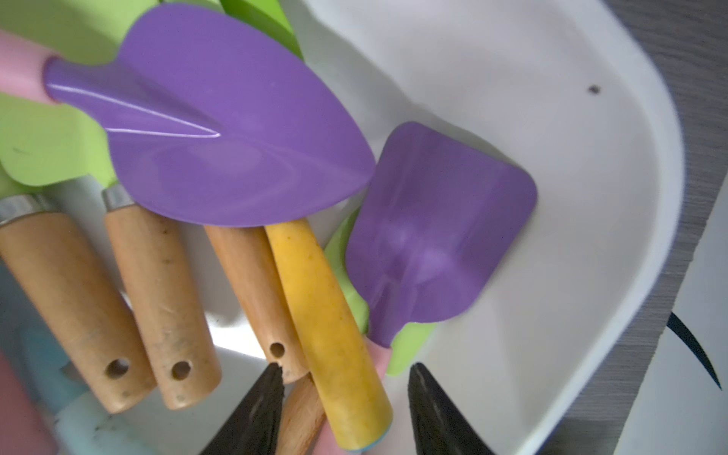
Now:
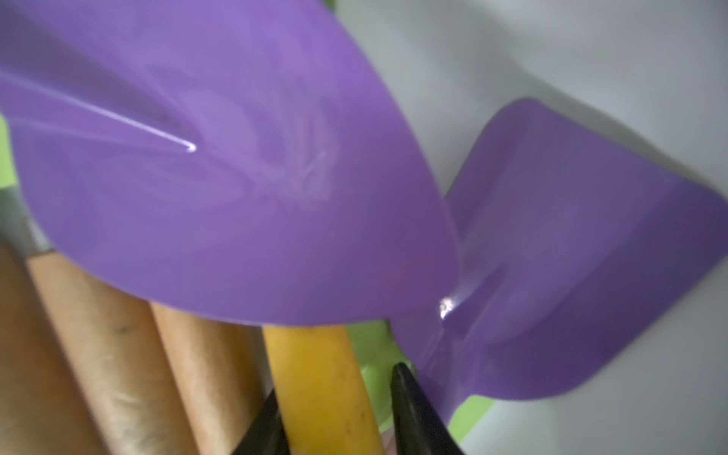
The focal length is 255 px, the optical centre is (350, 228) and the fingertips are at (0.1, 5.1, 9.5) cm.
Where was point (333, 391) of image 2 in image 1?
[328, 293]
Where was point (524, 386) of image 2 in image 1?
[443, 310]
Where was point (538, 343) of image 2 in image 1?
[449, 284]
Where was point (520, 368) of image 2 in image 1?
[439, 298]
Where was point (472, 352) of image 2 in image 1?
[406, 291]
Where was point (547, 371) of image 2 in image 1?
[455, 301]
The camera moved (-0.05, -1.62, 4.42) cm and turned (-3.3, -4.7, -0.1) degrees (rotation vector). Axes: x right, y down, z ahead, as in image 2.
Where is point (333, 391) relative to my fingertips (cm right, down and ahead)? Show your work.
In image 1: (328, 293)
Lens distortion: small
Corrected for the turn = (328, 293) rotated by (3.3, 4.7, 0.1) degrees = (349, 277)
Parallax in y = 277 - 391 = -114 px
Pixels from centre = 277 - 228 = 49 px
Depth = (focal length * move down - pixels from centre * move ahead) / parallax = (255 * (-1.62) - 49 * 4.42) / (-114) = (-413.1 - 216.58) / (-114) = -629.68 / (-114) = 5.5 cm
Right of the camera ≈ -0.4 cm
Down from the camera ≈ 3.3 cm
Offset = (right, down, depth) - fingertips = (-0.4, 3.3, 5.5) - (0.1, 5.1, 9.5) = (-0.5, -1.8, -4.0) cm
Is that point where the fingertips would close? no
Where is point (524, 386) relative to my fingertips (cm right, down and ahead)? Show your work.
In image 1: (443, 310)
Lens distortion: small
Corrected for the turn = (443, 310) rotated by (3.3, 4.7, 0.1) degrees = (466, 297)
Parallax in y = 297 - 386 = -89 px
Pixels from centre = 297 - 228 = 69 px
Depth = (focal length * move down - pixels from centre * move ahead) / parallax = (255 * (-1.62) - 69 * 4.42) / (-89) = (-413.1 - 304.98) / (-89) = -718.08 / (-89) = 8.1 cm
Right of the camera ≈ 5.5 cm
Down from the camera ≈ 4.7 cm
Offset = (right, down, depth) - fingertips = (5.5, 4.7, 8.1) - (0.1, 5.1, 9.5) = (5.4, -0.4, -1.4) cm
Is that point where the fingertips would close? no
